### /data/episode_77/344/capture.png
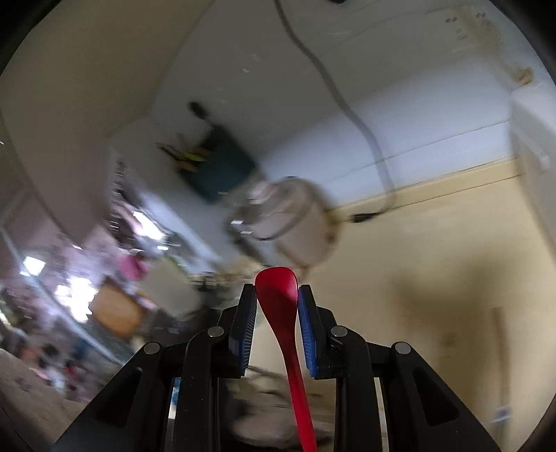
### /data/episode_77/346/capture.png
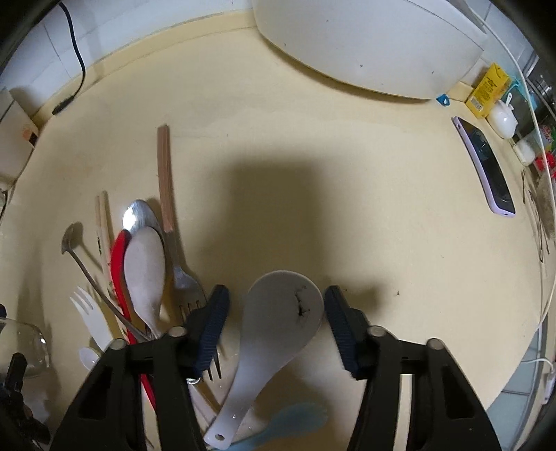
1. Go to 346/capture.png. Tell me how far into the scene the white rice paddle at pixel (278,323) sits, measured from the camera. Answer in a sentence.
The depth is 4.3 inches.
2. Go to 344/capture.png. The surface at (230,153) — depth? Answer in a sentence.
It's roughly 20.3 inches from the lens.
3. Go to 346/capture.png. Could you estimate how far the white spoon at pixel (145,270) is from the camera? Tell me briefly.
About 4.3 inches.
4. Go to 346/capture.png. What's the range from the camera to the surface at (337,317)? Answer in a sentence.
That's 3.4 inches.
